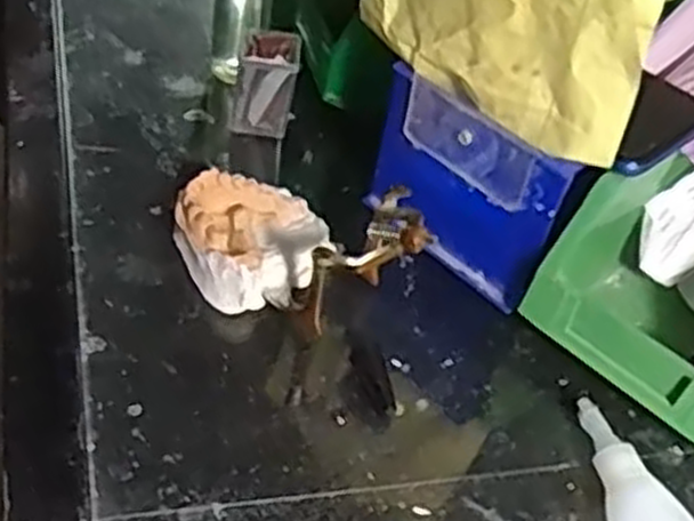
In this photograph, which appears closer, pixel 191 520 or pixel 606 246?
pixel 191 520

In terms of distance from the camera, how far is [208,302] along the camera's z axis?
0.42m

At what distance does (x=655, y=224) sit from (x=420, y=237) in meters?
0.13

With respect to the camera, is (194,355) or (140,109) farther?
(140,109)

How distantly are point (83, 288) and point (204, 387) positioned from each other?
8.1 centimetres

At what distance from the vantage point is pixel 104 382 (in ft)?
1.25

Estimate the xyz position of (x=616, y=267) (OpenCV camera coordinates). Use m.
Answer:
(0.132, 0.004, 0.471)

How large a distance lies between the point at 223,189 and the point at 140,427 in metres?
0.14

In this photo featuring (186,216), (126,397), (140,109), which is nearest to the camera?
(126,397)

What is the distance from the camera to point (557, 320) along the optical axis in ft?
1.37

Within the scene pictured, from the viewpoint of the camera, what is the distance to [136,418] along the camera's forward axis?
14.70 inches

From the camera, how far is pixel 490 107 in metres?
0.41

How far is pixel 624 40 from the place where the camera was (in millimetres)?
353

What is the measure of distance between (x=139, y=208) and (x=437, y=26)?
0.17 metres

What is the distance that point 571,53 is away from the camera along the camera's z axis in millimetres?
369

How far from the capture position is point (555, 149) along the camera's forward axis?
0.40 m

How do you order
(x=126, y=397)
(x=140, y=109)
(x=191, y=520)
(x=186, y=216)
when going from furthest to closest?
(x=140, y=109)
(x=186, y=216)
(x=126, y=397)
(x=191, y=520)

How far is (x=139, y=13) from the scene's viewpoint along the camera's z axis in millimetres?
607

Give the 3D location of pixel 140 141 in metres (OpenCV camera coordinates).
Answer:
(-0.119, -0.069, 0.511)

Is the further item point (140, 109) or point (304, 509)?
point (140, 109)

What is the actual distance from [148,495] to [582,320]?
0.20 meters

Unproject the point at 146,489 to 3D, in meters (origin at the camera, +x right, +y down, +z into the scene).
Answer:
(-0.079, 0.091, 0.349)

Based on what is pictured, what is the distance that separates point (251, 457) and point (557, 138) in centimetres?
18.4
